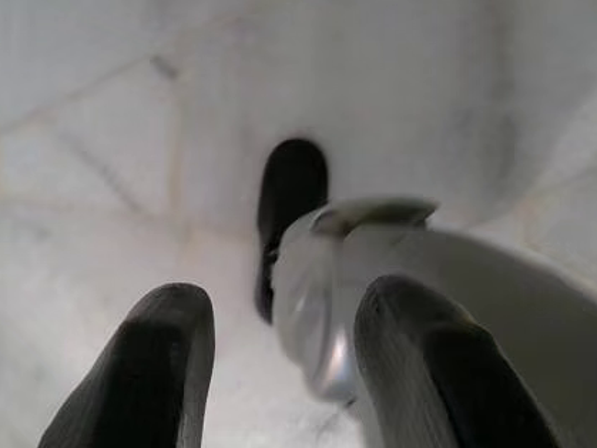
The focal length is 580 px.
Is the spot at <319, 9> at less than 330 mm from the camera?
No.
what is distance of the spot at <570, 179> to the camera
669 mm.
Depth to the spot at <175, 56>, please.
617 mm.
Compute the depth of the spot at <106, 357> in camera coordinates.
71 mm.
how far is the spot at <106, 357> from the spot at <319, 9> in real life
620 mm.
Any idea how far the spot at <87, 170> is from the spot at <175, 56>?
154 mm.
